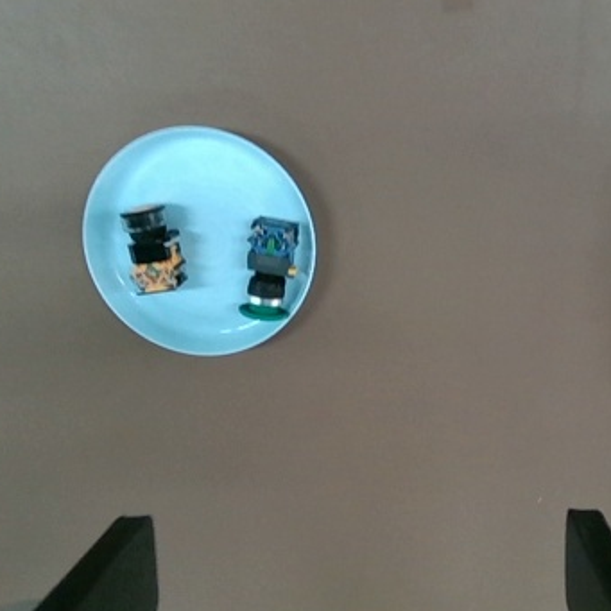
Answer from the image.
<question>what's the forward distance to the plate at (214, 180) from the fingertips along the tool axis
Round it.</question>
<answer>0.40 m forward.</answer>
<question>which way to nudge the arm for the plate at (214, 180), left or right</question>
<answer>Left, judging by the image.</answer>
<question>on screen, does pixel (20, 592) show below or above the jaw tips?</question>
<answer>Pixel (20, 592) appears below the jaw tips in the picture.</answer>
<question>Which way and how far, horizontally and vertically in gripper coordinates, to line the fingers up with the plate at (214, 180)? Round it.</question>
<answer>Go 0.15 m left and 0.09 m up.</answer>
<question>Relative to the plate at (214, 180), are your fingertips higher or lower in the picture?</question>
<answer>In the picture, the fingertips appear lower than the plate at (214, 180).</answer>
